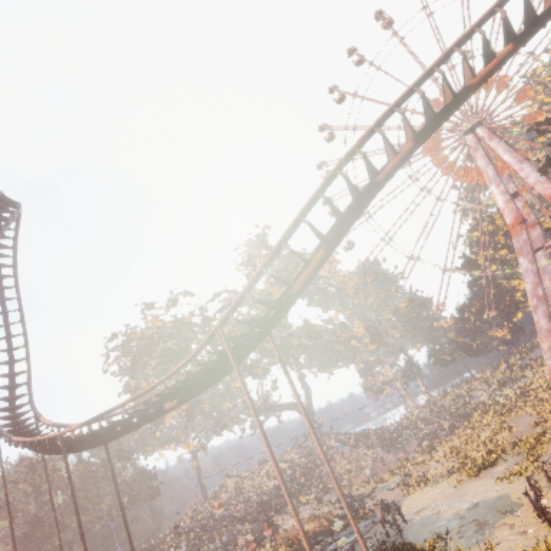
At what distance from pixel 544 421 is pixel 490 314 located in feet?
61.9

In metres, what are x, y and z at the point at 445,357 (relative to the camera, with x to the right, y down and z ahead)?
(28.70, 13.52, 84.14)

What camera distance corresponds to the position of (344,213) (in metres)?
16.0

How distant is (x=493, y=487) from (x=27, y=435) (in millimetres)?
24040

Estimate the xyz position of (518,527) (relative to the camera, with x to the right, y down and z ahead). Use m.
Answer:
(8.61, 8.96, 18.43)

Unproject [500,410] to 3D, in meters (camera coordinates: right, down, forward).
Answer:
(20.60, 12.25, 46.60)

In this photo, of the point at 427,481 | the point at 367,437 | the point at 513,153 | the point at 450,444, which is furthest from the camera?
the point at 367,437

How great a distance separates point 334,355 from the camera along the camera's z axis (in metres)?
80.5

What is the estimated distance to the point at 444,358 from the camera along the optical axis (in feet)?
276

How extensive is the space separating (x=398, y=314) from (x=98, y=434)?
69955mm

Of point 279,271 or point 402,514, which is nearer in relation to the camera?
point 402,514

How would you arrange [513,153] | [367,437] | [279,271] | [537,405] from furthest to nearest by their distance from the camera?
1. [279,271]
2. [367,437]
3. [513,153]
4. [537,405]

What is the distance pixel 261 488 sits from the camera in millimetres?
53413

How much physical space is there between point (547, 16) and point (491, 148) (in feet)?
136

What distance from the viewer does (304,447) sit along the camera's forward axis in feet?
192

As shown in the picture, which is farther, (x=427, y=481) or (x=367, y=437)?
(x=367, y=437)

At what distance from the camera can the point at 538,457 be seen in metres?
26.3

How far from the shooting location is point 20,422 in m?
26.2

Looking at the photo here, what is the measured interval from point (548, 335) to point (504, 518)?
31.9 meters

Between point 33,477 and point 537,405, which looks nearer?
point 537,405

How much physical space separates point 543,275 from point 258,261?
3657 cm

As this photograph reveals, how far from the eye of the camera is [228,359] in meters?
17.1

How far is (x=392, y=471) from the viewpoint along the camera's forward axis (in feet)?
143
